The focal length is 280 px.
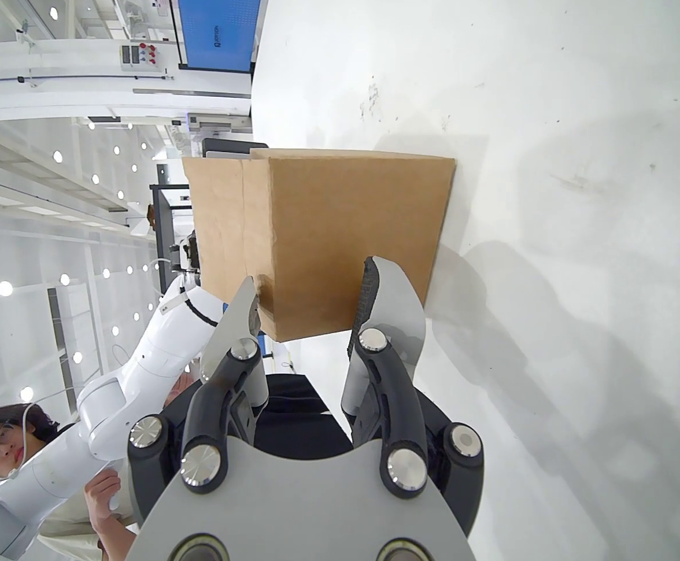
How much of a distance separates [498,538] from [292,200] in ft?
0.520

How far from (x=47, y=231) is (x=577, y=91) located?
564.7 centimetres

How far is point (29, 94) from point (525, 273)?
4.155m

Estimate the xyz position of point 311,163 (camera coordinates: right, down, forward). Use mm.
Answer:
(-11, -42, 97)

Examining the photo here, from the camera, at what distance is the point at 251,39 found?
2.477m

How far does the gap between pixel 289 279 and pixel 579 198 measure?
0.318 ft

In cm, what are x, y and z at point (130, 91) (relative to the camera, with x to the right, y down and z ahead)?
(-218.2, -197.4, 255.3)

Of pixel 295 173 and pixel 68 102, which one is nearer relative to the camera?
pixel 295 173

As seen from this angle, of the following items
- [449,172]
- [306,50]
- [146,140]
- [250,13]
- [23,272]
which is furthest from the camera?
[146,140]

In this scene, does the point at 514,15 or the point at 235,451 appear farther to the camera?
the point at 514,15

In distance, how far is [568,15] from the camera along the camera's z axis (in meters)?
0.069

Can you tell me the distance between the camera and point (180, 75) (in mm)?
2678

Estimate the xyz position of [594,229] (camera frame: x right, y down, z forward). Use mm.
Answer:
(68, -13, 74)

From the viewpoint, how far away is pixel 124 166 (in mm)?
4435

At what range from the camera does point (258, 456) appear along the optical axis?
0.196ft

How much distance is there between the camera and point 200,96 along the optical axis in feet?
9.141

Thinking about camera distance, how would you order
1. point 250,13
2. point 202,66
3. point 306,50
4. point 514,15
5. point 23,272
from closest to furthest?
point 514,15 < point 306,50 < point 250,13 < point 202,66 < point 23,272

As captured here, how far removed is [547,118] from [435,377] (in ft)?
0.383

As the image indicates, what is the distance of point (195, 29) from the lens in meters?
2.292

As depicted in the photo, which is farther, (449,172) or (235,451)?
(449,172)

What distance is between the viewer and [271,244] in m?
0.104

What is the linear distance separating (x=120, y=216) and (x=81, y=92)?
2818 millimetres

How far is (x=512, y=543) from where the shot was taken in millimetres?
103
